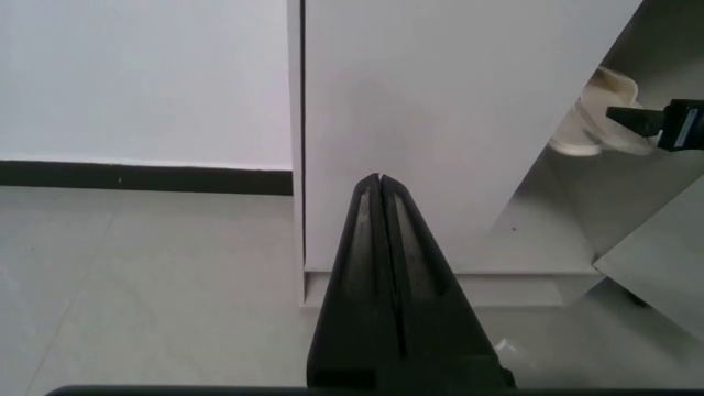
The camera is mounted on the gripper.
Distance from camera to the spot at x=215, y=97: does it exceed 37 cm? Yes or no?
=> Yes
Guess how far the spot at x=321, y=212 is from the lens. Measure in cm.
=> 34.2 cm
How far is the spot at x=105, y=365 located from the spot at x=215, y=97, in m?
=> 0.381 m
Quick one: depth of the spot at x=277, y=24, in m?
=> 0.434 m
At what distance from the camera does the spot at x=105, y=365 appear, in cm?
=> 45.4 cm
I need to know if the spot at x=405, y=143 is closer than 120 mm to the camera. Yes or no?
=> No
